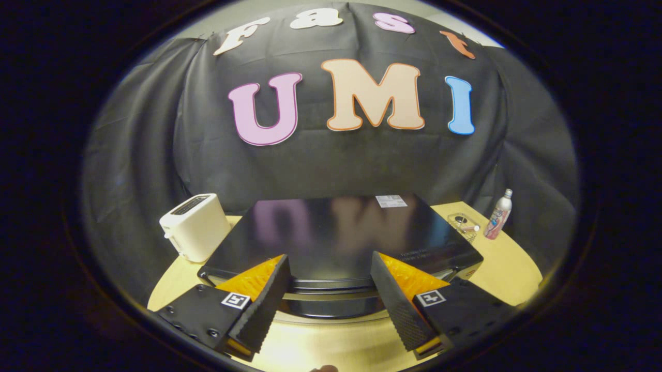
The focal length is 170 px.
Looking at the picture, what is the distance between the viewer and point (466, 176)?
601mm

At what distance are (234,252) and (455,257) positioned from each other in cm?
25.8

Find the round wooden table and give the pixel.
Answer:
(507, 268)

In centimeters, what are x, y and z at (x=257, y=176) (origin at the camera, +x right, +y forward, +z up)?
(-29.2, 59.7, 6.8)

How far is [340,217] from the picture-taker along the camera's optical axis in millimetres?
246

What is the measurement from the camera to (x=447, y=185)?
0.620 meters

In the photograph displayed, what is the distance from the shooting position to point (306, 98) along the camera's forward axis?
477 mm

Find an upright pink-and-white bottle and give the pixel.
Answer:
(498,215)

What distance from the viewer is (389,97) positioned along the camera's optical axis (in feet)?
1.545

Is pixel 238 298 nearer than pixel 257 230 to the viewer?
Yes

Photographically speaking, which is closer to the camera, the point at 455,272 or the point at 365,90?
the point at 455,272

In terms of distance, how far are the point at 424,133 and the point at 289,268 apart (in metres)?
0.633

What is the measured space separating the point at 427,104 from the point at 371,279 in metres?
0.654

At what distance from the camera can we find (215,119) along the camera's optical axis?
1.593ft

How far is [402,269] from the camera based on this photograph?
11.0cm

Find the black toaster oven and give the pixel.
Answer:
(341, 232)

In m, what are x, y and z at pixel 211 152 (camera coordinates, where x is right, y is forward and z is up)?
(-0.503, 0.544, 0.188)

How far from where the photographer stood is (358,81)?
0.445m

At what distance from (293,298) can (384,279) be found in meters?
0.089

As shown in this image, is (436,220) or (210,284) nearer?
(210,284)

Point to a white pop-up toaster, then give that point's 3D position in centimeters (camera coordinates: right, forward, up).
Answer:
(195, 226), at (-36.0, 32.1, -10.1)

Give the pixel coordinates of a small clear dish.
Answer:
(464, 224)
